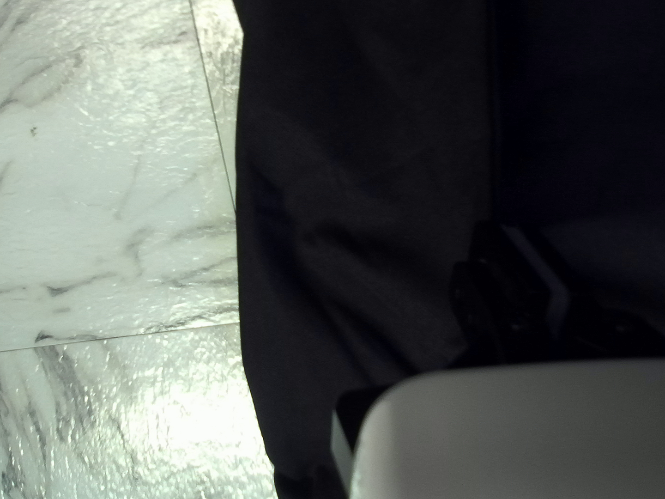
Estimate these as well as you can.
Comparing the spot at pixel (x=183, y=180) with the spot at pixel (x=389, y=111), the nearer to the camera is the spot at pixel (x=389, y=111).
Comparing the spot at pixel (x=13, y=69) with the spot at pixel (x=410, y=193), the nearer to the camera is the spot at pixel (x=410, y=193).
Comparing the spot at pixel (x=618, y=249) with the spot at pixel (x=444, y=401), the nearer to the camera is the spot at pixel (x=444, y=401).
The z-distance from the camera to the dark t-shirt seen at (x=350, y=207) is 20.2 centimetres.
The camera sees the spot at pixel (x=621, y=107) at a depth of 17.8 centimetres.
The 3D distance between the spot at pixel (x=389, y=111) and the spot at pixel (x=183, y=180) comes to 9.7 centimetres.
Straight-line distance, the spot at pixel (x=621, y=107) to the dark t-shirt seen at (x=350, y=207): 9.9 centimetres.
